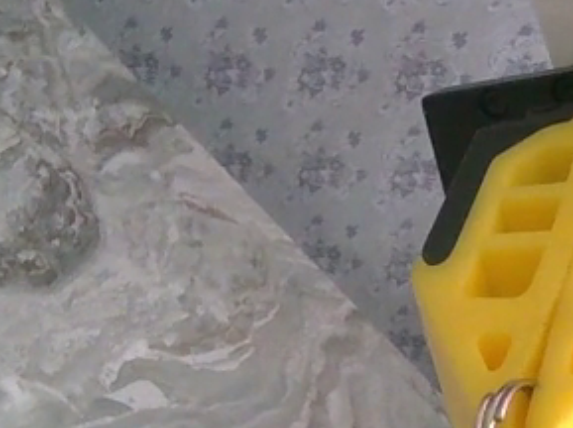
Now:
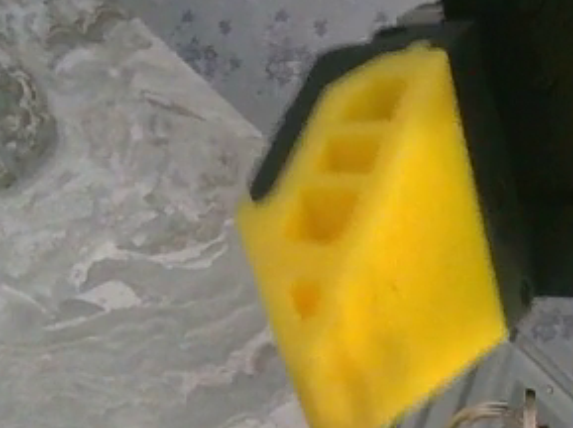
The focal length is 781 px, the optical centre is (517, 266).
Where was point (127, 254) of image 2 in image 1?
[158, 354]
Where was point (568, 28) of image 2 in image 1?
moved
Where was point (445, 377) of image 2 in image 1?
moved
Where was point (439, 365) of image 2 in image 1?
moved
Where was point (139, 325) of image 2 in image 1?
[165, 427]
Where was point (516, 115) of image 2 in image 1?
moved
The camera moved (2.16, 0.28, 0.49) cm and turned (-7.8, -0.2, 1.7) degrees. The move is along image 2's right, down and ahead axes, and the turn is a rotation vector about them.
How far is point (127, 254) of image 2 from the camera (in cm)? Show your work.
Same point in image 1: (158, 354)
Lens distortion: small
With the camera's turn undone = (158, 354) rotated by (7.8, 0.2, -1.7) degrees = (165, 258)
Parallax in x = 165 - 127 = 38 px
Pixels from centre = 165 - 517 = -352 px
Depth = (focal length * move right - pixels from centre * move ahead) / parallax = (781 * 2.16 - (-352) * 0.49) / 38 = (1686.96 - (-172.48)) / 38 = 1859.44 / 38 = 48.9 cm
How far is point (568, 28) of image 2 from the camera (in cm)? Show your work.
Same point in image 1: it moved, so can't triangulate
Depth by eye: about 13.8 cm
